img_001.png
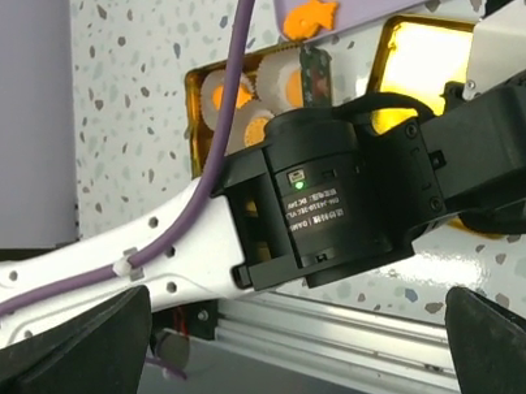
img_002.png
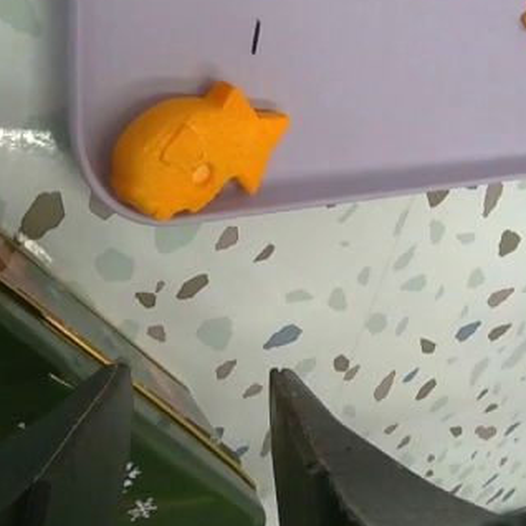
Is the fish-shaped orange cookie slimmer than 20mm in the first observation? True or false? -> False.
